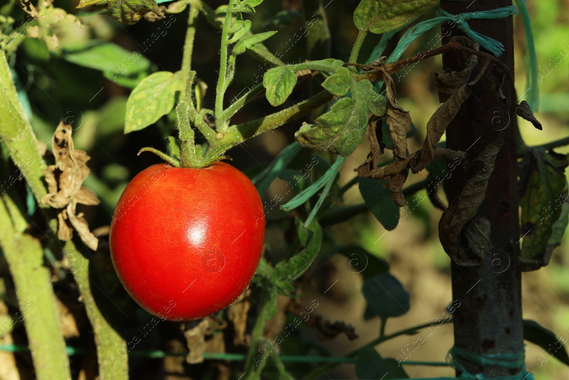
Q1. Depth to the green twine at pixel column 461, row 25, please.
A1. Approximately 31.6cm

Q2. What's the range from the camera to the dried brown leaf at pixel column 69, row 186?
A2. Approximately 34.3cm

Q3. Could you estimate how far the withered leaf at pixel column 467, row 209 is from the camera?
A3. Approximately 31.9cm

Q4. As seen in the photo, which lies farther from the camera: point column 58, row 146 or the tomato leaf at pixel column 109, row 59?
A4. The tomato leaf at pixel column 109, row 59

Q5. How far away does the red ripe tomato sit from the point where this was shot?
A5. Approximately 30.1cm

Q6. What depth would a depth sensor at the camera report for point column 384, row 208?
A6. Approximately 35.8cm

